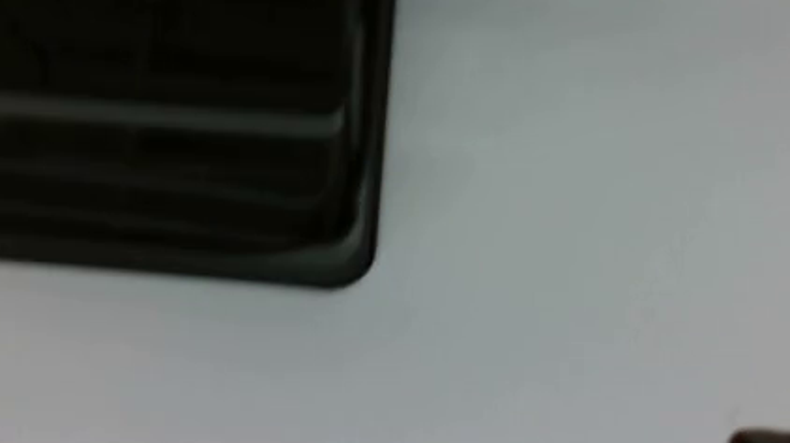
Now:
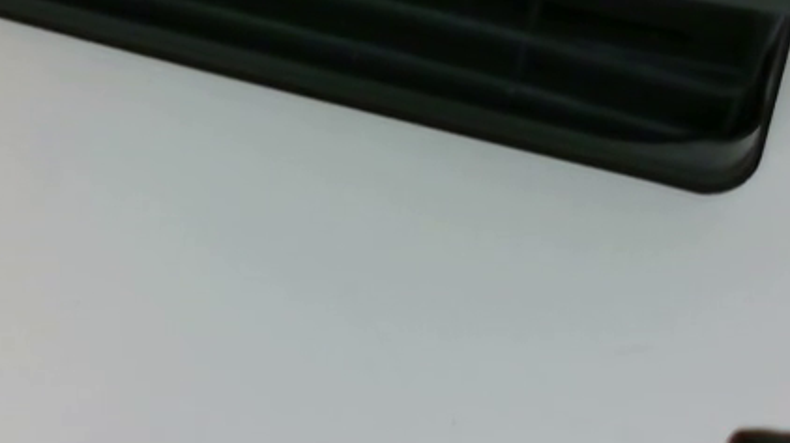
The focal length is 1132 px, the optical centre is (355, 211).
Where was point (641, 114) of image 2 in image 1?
[246, 229]
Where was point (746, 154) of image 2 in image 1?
[355, 250]
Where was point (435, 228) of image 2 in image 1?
[67, 371]
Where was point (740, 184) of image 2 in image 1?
[361, 276]
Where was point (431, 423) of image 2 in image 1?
out of view
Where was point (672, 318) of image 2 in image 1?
[313, 420]
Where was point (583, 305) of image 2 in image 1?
[226, 423]
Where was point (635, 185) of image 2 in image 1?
[261, 295]
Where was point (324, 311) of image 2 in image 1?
out of view
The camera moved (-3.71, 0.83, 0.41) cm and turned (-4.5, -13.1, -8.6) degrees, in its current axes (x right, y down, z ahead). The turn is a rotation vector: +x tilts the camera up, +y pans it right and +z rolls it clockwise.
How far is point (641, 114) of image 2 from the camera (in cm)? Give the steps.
Match in image 1: (246, 229)
Lens distortion: small
Corrected for the turn = (246, 229) rotated by (4.5, 13.1, 8.6) degrees = (511, 143)
Shift in x = 511 - 641 = -130 px
Pixels from centre = 511 - 355 = 156 px
Depth = (focal length * move right - pixels from centre * move ahead) / shift = (1132 * (-3.71) - 156 * 0.41) / (-130) = (-4199.72 - 63.96) / (-130) = -4263.68 / (-130) = 32.8 cm
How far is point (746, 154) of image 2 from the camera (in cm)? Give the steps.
Match in image 1: (355, 250)
Lens distortion: small
Corrected for the turn = (355, 250) rotated by (4.5, 13.1, 8.6) degrees = (618, 180)
Shift in x = 618 - 746 = -128 px
Pixels from centre = 618 - 355 = 263 px
Depth = (focal length * move right - pixels from centre * move ahead) / shift = (1132 * (-3.71) - 263 * 0.41) / (-128) = (-4199.72 - 107.83) / (-128) = -4307.55 / (-128) = 33.7 cm
